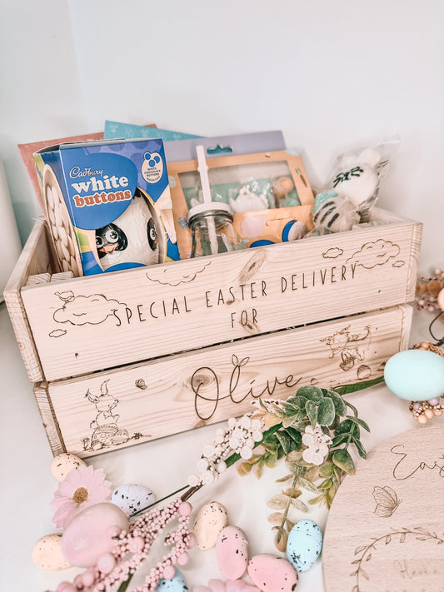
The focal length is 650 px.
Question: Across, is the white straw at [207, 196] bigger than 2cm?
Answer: No

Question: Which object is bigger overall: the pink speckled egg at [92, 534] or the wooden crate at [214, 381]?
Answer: The wooden crate

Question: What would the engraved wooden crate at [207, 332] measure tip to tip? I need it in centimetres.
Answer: 36cm

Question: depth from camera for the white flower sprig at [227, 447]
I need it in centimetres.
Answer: 53cm

